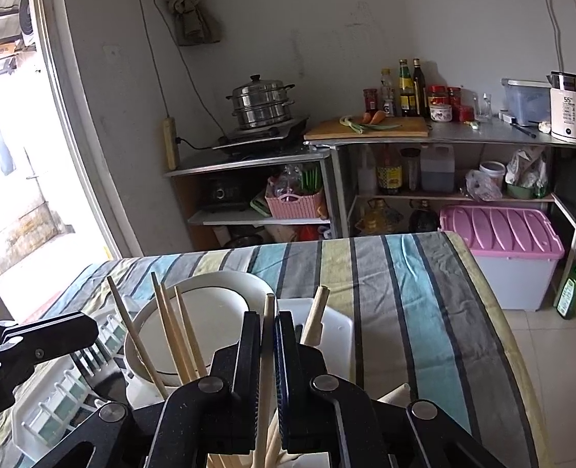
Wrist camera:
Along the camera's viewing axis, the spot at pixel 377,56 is 48.5 in out.
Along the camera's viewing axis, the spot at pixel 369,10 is 44.6 in out.
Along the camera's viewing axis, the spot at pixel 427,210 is 55.1 in out.
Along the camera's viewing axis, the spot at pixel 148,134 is 47.6 in out.
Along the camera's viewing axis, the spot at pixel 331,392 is 3.0 in out.
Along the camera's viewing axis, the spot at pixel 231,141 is 47.3 in out.
